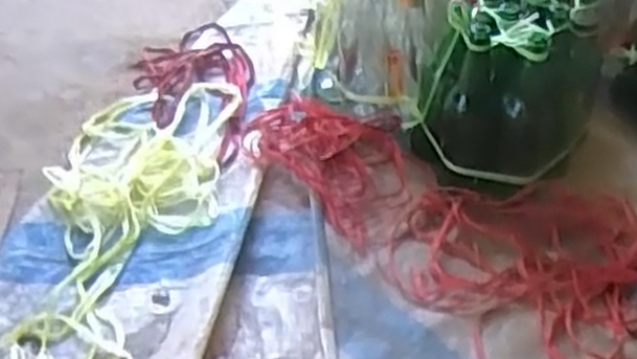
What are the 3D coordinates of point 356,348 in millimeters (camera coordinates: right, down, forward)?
(47, 203, 1026)

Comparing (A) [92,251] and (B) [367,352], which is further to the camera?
(A) [92,251]

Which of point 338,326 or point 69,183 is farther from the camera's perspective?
point 69,183

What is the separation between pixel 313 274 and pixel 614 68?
63.5 cm

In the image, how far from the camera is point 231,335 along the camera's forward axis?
41.06 inches

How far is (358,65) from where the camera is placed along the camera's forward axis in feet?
4.557

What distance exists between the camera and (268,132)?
1277 millimetres

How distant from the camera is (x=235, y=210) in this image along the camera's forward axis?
115.2cm

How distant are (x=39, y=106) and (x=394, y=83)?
62.4cm

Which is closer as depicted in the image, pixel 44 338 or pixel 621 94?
pixel 44 338

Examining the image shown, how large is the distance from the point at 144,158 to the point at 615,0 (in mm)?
829

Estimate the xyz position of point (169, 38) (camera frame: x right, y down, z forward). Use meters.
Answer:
(-0.284, -0.272, 1.593)

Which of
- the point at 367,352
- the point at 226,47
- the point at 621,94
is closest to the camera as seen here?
the point at 367,352

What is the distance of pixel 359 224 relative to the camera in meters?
1.189

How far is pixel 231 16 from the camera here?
1.634 m

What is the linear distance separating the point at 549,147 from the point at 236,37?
0.668 metres

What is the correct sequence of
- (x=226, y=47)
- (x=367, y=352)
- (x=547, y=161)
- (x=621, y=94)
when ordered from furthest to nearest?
1. (x=226, y=47)
2. (x=621, y=94)
3. (x=547, y=161)
4. (x=367, y=352)

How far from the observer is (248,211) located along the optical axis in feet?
3.773

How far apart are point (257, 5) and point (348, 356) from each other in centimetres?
85.3

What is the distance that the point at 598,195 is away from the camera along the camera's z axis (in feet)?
3.894

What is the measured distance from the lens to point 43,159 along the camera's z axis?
1343 millimetres

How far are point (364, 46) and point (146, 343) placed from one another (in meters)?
0.601

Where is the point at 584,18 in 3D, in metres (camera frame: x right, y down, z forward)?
(0.369, -0.224, 1.136)
